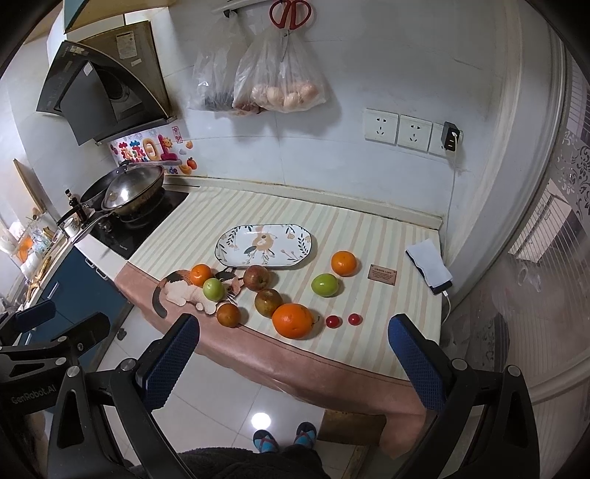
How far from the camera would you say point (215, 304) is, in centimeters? 55 centimeters
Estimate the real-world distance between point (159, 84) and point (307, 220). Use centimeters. 77 centimeters
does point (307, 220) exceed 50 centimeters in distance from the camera Yes
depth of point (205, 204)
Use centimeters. 85 centimeters
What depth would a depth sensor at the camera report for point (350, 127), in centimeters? 55 centimeters
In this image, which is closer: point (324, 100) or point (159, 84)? Point (324, 100)
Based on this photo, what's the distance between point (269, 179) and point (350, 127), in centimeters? 36 centimeters
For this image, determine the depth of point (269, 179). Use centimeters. 81 centimeters
